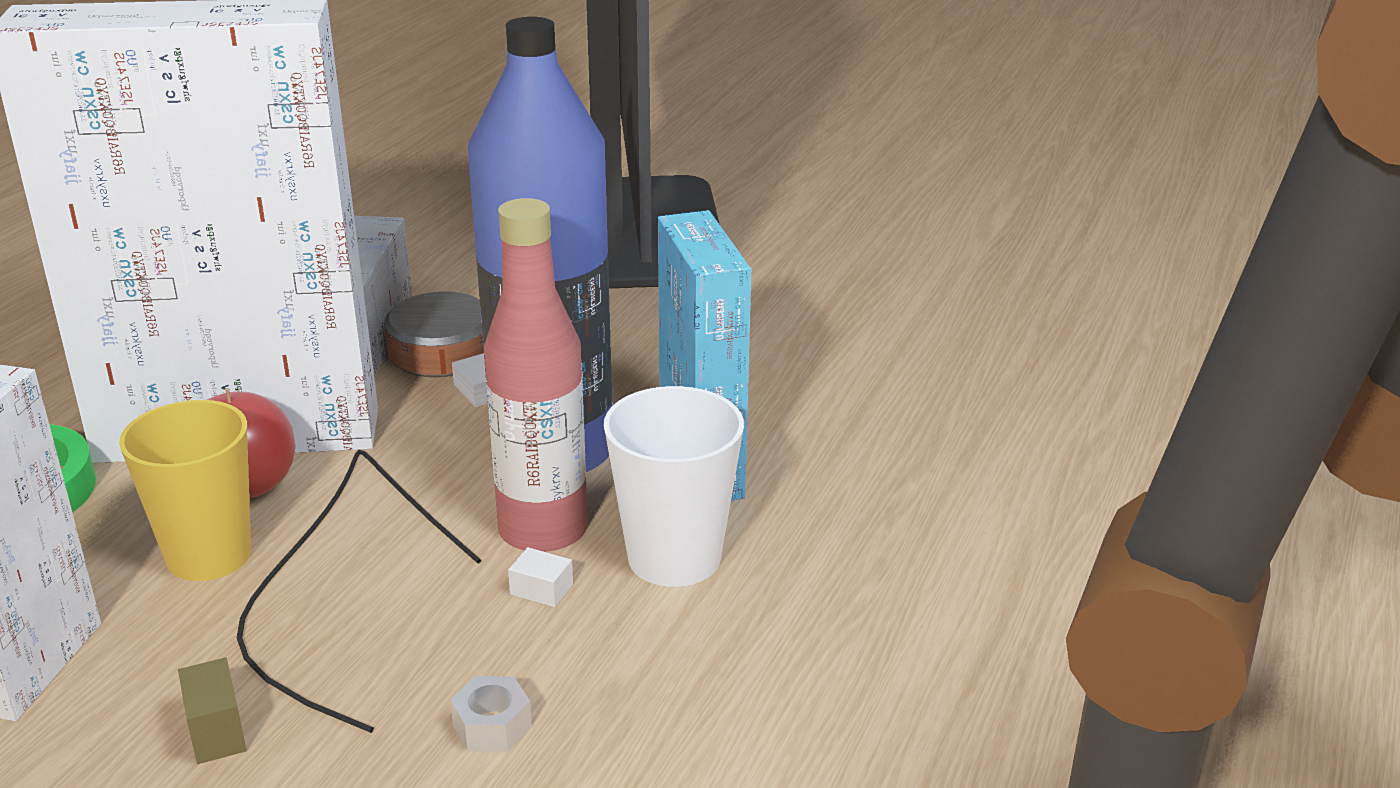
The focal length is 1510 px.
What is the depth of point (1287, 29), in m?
1.92
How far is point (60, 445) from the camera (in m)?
1.05
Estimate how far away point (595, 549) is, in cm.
98.6
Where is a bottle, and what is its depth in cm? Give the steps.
Position in the image: (534, 392)
Endpoints: (486, 377), (581, 372)
Apparent size = sqrt((581 - 486)^2 + (377 - 372)^2) = 95 px
True size: about 5.8 cm
Depth = focal length * true size / apparent size = 1510 * 5.8 / 95 = 92.2 cm
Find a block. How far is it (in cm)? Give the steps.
Position in the image: (211, 710)
Endpoints: (201, 663), (221, 757)
Apparent size = sqrt((221 - 201)^2 + (757 - 663)^2) = 96 px
True size: about 5.3 cm
Depth = focal length * true size / apparent size = 1510 * 5.3 / 96 = 83.4 cm
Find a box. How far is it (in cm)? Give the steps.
Position in the image: (193, 209)
Endpoints: (39, 246), (352, 206)
Apparent size = sqrt((352 - 39)^2 + (246 - 206)^2) = 316 px
True size: about 20.1 cm
Depth = focal length * true size / apparent size = 1510 * 20.1 / 316 = 96.0 cm
